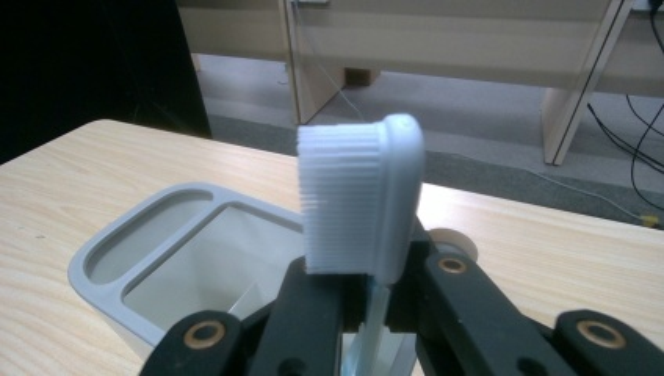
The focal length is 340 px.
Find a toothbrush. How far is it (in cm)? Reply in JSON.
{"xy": [368, 198], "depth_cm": 6.0}
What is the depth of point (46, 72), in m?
1.049
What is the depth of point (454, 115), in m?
1.898
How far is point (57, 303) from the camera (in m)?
0.267
